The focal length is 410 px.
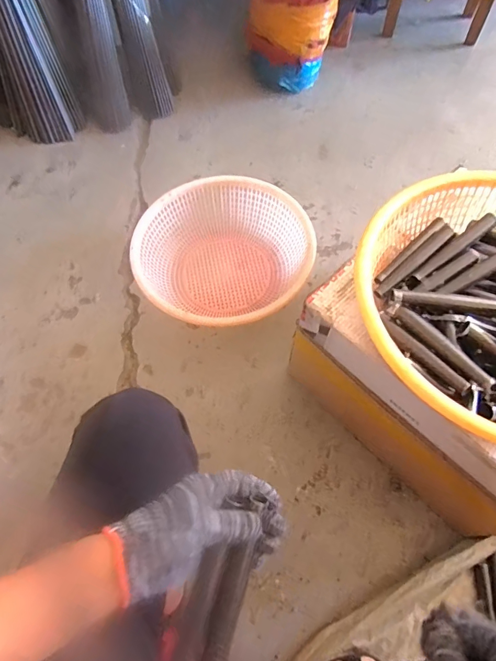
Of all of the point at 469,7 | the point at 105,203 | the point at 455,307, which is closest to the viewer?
the point at 455,307

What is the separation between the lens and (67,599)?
0.990 ft

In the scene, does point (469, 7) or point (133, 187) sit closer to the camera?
point (133, 187)

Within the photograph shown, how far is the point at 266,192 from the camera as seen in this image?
1.02m

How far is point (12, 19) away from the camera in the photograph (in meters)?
1.12

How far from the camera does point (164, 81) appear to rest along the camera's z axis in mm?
1258

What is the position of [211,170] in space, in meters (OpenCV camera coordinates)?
(-0.107, -0.462, 1.196)

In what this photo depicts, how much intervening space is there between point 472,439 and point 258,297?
1.873 ft

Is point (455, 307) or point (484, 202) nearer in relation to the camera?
point (455, 307)

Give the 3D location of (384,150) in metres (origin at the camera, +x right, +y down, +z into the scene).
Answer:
(0.393, -0.518, 1.189)

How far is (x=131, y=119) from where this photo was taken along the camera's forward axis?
1283 millimetres

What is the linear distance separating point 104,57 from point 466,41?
47.27 inches

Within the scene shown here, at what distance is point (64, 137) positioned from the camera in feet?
4.15

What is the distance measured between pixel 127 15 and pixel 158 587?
1.36 meters

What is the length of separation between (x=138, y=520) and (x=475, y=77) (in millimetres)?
1628

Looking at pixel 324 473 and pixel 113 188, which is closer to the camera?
pixel 324 473

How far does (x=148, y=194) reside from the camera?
3.756 feet

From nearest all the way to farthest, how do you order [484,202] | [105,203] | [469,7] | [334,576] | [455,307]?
[455,307] → [484,202] → [334,576] → [105,203] → [469,7]

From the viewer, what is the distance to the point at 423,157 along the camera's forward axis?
3.786 feet

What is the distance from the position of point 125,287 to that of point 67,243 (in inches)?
8.50

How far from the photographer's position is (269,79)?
129.3 cm

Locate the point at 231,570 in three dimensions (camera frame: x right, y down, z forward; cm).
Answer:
(-1.4, 21.1, 36.3)

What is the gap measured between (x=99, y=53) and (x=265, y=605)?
1435 mm
